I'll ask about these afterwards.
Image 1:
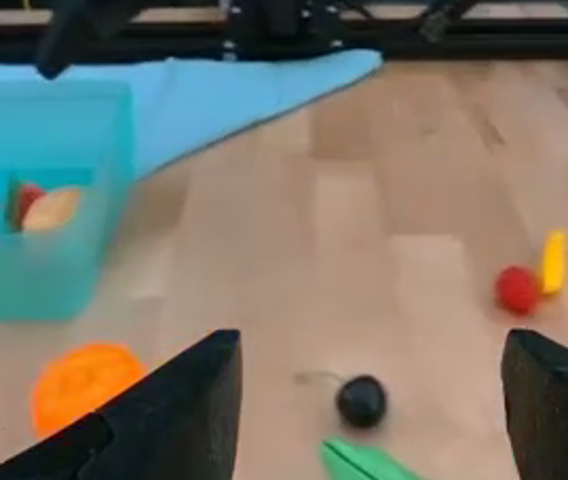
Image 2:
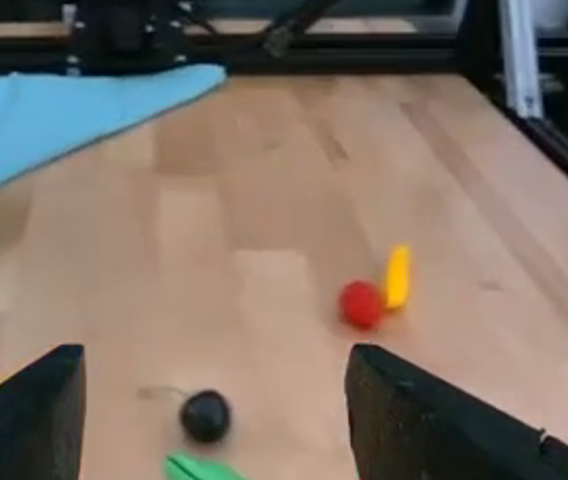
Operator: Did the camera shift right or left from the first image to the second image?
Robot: Right.
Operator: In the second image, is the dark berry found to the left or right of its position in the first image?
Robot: Left.
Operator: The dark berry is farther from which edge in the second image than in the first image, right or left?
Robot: Right.
